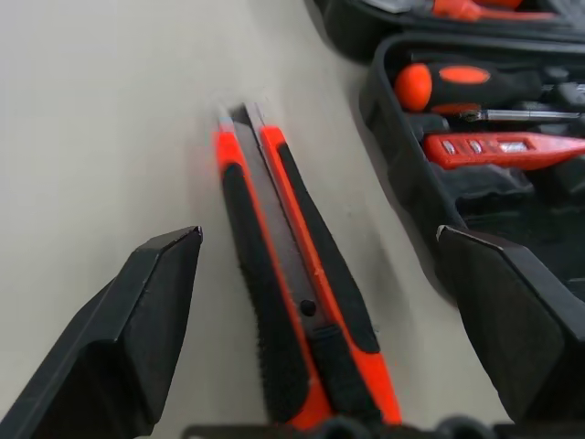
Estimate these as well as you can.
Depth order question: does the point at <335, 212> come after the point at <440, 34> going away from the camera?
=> No
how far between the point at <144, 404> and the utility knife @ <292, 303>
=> 0.057 m
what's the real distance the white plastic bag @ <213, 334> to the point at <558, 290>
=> I can't find the white plastic bag in this picture.
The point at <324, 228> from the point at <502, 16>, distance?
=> 0.189 m
